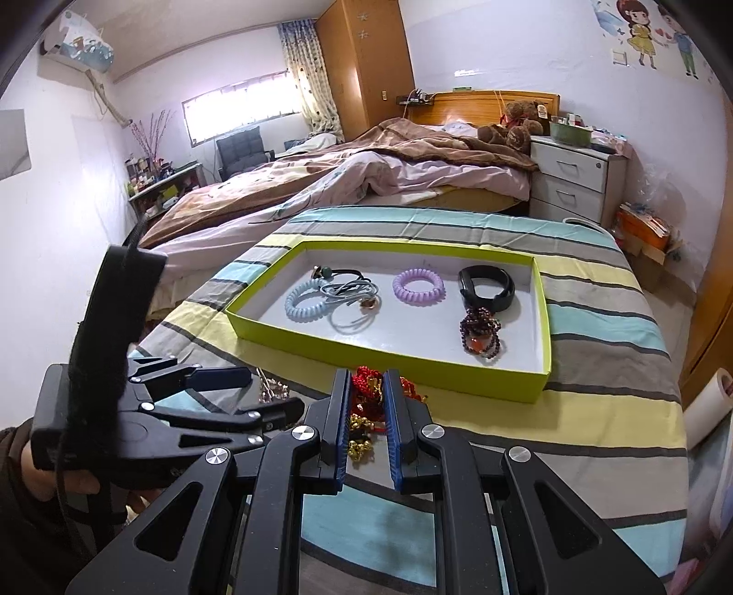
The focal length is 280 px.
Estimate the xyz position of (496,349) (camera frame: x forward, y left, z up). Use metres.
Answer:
(0.202, -0.103, -0.033)

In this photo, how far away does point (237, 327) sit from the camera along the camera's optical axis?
0.848 ft

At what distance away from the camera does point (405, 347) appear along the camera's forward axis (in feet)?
0.75

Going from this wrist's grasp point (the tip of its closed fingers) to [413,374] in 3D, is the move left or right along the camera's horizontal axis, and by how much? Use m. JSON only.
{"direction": "right", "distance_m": 0.033}

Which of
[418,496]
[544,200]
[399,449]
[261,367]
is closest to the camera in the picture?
[399,449]

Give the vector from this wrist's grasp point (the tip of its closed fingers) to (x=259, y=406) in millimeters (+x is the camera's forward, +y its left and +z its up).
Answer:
(25, 64, -23)

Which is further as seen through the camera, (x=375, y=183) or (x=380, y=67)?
(x=380, y=67)

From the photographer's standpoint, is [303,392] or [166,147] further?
[166,147]

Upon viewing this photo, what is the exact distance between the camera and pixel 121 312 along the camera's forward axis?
0.08m

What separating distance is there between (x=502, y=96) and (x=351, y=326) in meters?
1.92

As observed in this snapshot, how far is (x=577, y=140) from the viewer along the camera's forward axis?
76.6 centimetres

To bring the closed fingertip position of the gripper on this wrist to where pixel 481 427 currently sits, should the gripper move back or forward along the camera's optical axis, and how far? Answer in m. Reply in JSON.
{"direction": "forward", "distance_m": 0.032}

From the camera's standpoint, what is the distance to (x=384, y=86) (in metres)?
1.93

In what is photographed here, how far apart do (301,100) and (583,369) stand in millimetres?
3208

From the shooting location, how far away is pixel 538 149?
935mm

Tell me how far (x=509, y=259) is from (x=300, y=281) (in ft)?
0.79

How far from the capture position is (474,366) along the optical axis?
0.16 metres

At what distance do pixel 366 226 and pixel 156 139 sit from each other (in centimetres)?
295.0

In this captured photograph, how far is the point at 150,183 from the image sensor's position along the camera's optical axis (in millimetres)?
1883

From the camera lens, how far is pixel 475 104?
1486 mm

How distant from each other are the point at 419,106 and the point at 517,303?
2.45 m

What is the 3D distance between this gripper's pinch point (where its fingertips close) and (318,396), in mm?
89

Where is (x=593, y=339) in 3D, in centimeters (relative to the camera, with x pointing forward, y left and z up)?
(18.8, -20.2, -2.9)

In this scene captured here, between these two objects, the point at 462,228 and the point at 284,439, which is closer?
the point at 284,439

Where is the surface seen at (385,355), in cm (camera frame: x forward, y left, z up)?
(18.7, -1.4, -3.2)

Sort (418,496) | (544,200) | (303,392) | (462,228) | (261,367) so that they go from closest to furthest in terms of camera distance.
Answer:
(418,496) → (303,392) → (261,367) → (462,228) → (544,200)
